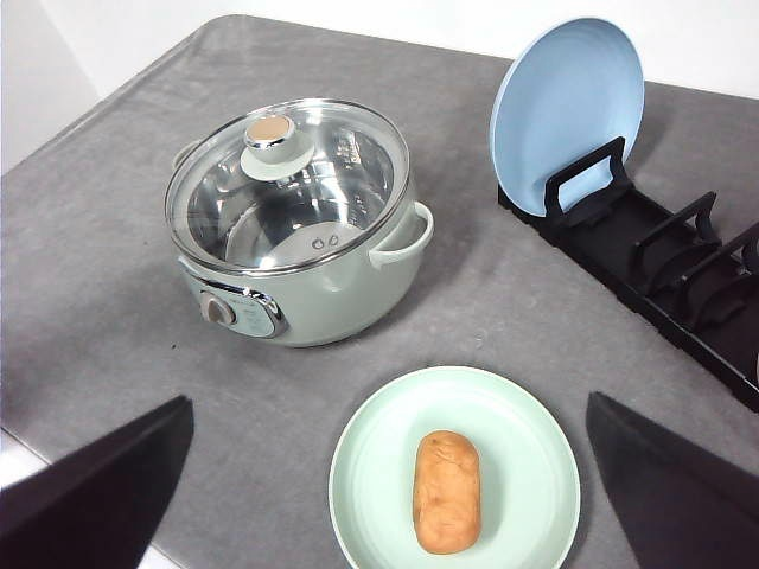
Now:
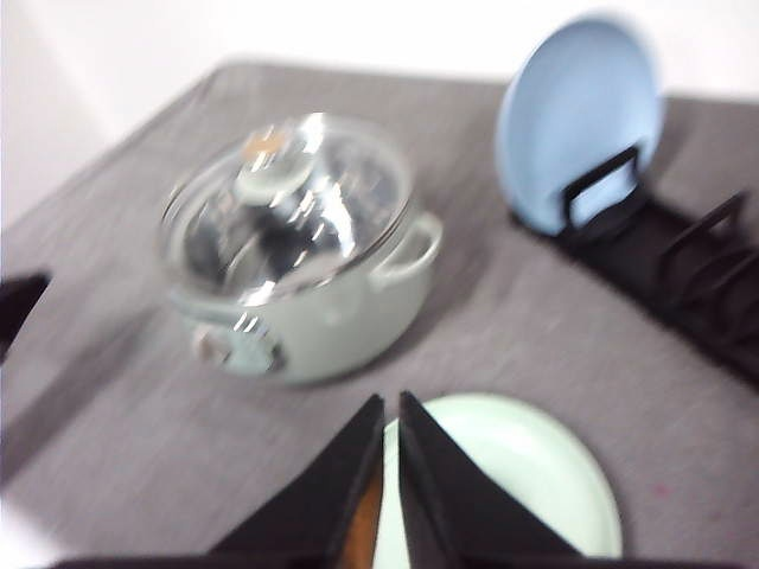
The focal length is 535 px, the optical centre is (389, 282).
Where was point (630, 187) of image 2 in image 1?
[610, 177]
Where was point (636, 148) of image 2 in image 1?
[616, 143]
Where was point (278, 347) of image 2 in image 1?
[280, 315]
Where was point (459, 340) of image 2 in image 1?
[446, 313]
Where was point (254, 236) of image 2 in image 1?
[253, 204]
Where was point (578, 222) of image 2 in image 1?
[560, 208]
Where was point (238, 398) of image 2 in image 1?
[240, 357]
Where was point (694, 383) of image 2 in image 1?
[653, 362]
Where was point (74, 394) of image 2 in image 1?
[80, 345]
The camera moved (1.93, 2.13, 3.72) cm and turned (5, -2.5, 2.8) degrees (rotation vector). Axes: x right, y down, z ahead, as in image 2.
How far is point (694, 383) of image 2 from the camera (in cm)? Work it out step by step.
Match in image 1: (653, 362)
Lens distortion: small
Corrected for the turn = (653, 362) rotated by (-5, 2.5, -2.8) degrees = (692, 399)
Parallax in y = 399 − 383 = 16 px
Pixels from centre = 399 − 282 = 117 px
Depth = (focal length × move down − pixels from centre × move ahead) / parallax = (535 × 2.13 − 117 × 3.72) / 16 = (1139.55 − 435.24) / 16 = 704.31 / 16 = 44.0 cm
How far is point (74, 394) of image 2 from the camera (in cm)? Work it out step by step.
Match in image 1: (80, 345)
Lens distortion: small
Corrected for the turn = (80, 345) rotated by (-5, 2.5, -2.8) degrees = (110, 405)
Parallax in x = 110 − 74 = 36 px
Pixels from centre = 110 − 389 = -279 px
Depth = (focal length × move right − pixels from centre × move ahead) / parallax = (535 × 1.93 − (-279) × 3.72) / 36 = (1032.55 − (-1037.88)) / 36 = 2070.43 / 36 = 57.5 cm
